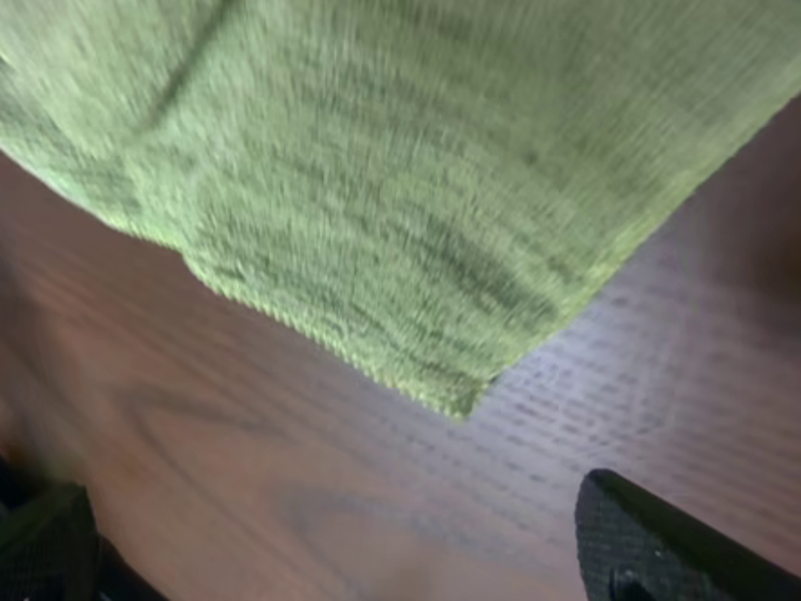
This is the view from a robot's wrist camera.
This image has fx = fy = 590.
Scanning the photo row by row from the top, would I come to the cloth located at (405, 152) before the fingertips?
yes

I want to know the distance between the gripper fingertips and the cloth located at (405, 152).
0.073m

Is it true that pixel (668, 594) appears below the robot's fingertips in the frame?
yes

